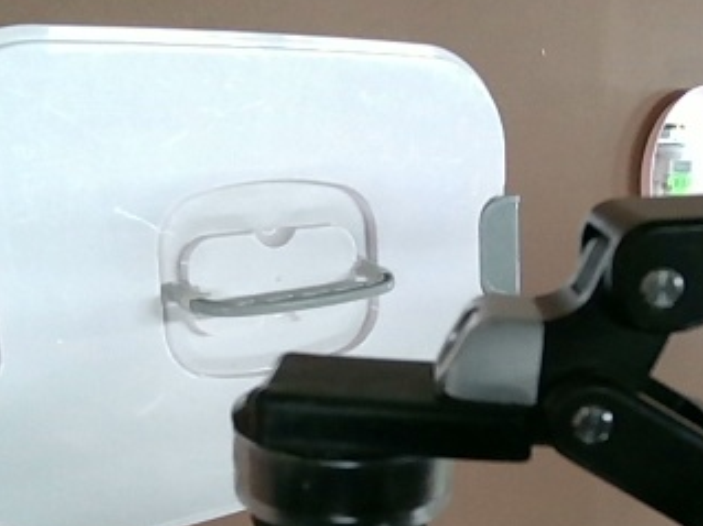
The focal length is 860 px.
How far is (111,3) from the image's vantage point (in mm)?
532

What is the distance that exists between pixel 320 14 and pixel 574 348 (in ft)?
1.756

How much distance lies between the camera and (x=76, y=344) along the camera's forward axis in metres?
0.381

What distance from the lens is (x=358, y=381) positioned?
0.418 ft

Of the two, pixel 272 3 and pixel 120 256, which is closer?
pixel 120 256

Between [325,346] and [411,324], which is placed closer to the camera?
[325,346]

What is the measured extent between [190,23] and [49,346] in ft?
0.875

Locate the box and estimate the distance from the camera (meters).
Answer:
(76,201), 0.377 meters

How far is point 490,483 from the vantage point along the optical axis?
0.740 m

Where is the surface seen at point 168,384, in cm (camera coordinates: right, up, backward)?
(-8.7, -5.8, -40.7)

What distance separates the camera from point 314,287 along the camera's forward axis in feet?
1.471

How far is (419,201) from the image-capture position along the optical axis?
0.490 m

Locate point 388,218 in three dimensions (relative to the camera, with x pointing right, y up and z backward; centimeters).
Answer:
(2.1, 2.4, -47.8)

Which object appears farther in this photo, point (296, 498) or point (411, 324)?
point (411, 324)

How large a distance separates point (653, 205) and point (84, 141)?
30.6 centimetres

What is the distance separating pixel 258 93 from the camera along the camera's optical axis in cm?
42.4

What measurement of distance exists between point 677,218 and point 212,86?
328mm

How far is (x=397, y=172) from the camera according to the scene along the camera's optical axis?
0.479 m
